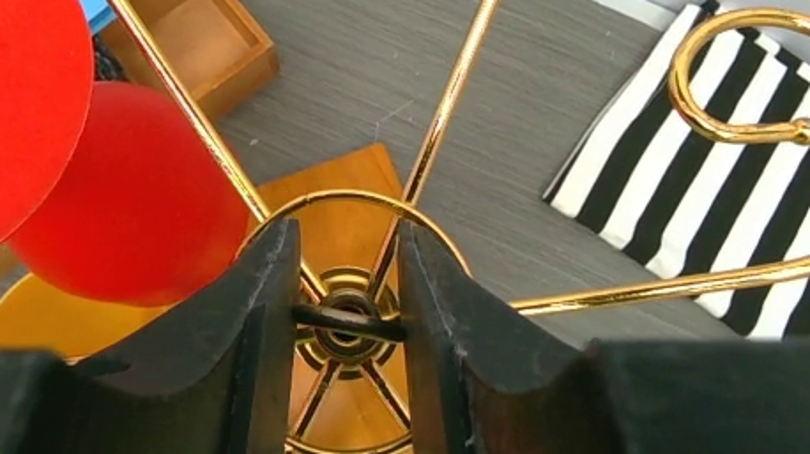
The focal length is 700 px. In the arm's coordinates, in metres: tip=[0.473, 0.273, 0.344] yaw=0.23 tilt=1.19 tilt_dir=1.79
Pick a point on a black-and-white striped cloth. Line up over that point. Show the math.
Black-and-white striped cloth: at (794, 182)
Where the gripper would land: (338, 335)
Error right in the image ≈ 0.316 m
Error up in the image ≈ 0.102 m
Image right, in the arm's axes = (cos(yaw), sin(yaw)) = (cos(0.23), sin(0.23)) = (0.974, 0.228)
Image up, in the arm's axes = (-sin(yaw), cos(yaw)) = (-0.228, 0.974)
Move = error right · image right + error up · image up = 0.316 · (0.974, 0.228) + 0.102 · (-0.228, 0.974) = (0.285, 0.171) m
Target = tip + move = (0.473, 0.273) + (0.285, 0.171) = (0.758, 0.444) m
Distance to move = √(0.285² + 0.171²) = 0.332 m
Lined up to begin with (within 0.02 m)? 0.332 ≥ 0.02, so no
